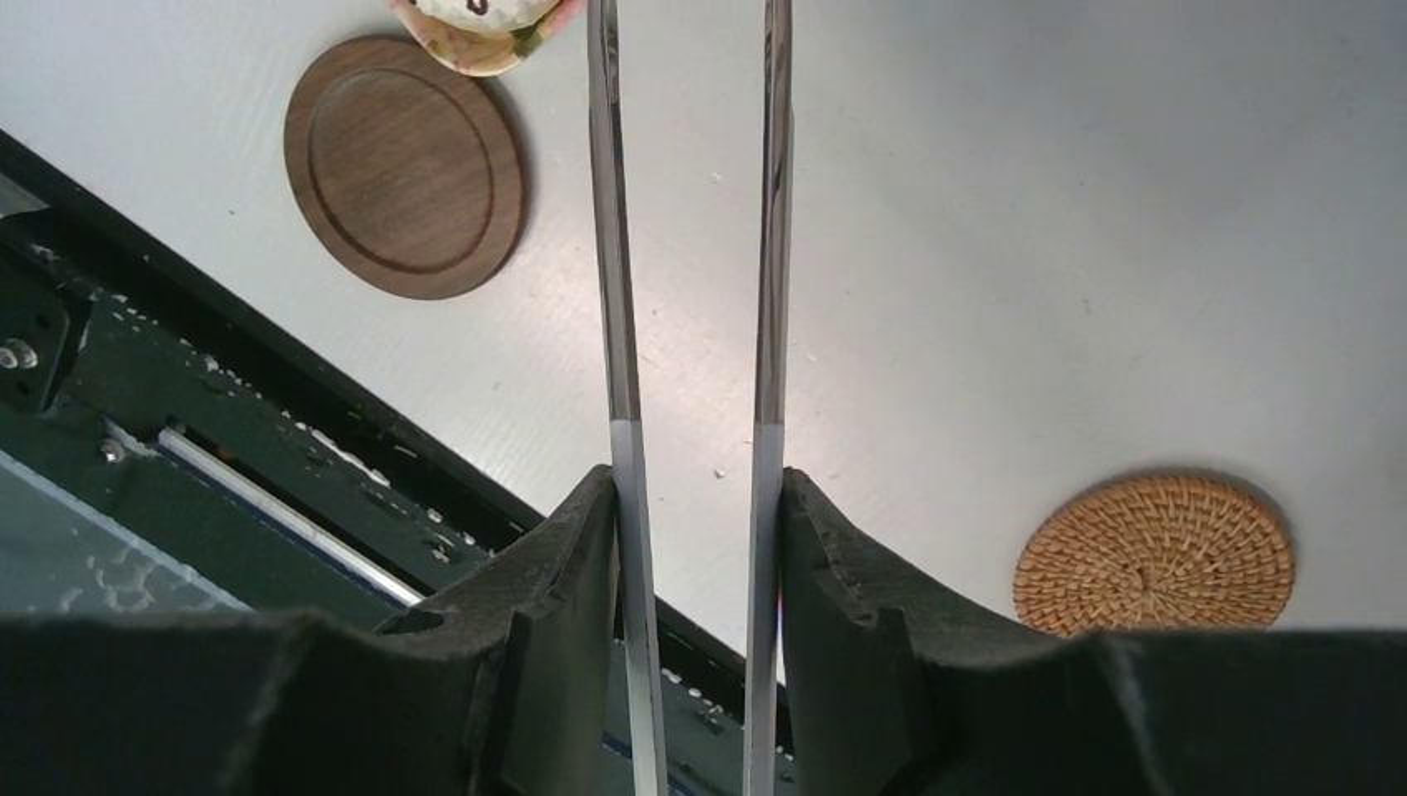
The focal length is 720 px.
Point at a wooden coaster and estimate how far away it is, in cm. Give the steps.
Position in the image: (397, 140)
Edges: (292, 99), (515, 243)
Size in pixels = √((515 − 292)² + (243 − 99)²) = 265 px
True size ≈ 8.9 cm
Depth = focal length × true size ÷ size in pixels = 720 × 8.9 ÷ 265 = 24.2 cm
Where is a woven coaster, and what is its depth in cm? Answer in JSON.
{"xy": [1165, 554], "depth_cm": 27.2}
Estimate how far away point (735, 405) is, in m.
0.277
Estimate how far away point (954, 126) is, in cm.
22.4
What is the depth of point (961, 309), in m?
0.249
